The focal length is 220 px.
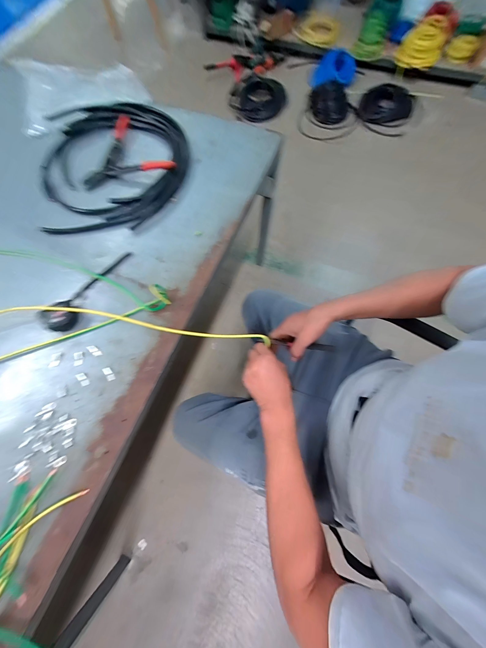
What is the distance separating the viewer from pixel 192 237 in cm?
56.0

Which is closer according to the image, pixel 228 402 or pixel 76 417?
pixel 76 417

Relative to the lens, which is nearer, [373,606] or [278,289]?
[373,606]

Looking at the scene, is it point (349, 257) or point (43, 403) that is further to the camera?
point (349, 257)

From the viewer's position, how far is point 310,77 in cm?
170.3

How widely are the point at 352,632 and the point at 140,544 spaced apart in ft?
3.232

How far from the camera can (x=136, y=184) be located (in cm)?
63.8

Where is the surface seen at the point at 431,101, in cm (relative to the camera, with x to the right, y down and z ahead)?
(136.2, -160.5, 160.9)

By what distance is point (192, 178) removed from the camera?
23.87 inches

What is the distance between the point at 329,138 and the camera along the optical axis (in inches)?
61.04

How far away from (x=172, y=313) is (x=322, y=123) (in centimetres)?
186.9

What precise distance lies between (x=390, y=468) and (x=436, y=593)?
0.375 feet

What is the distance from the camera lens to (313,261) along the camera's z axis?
4.063 feet

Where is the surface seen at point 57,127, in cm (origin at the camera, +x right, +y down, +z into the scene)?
(-54.6, -58.0, 65.7)

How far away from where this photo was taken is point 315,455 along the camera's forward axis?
0.459m

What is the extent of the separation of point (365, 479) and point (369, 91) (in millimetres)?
2439

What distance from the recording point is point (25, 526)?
36.5 centimetres

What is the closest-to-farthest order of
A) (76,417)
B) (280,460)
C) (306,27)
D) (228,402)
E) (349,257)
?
(280,460), (76,417), (228,402), (349,257), (306,27)

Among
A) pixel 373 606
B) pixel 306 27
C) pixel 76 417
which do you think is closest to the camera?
pixel 373 606

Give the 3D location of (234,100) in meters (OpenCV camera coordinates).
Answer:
(-0.064, -1.687, 1.682)

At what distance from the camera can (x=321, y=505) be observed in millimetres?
423

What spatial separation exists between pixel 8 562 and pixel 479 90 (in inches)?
125.82

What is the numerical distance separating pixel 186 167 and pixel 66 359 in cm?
56.6
